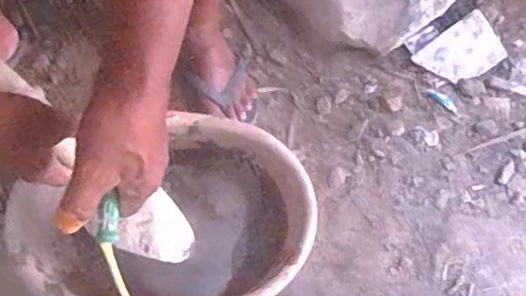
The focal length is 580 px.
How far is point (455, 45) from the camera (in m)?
1.00
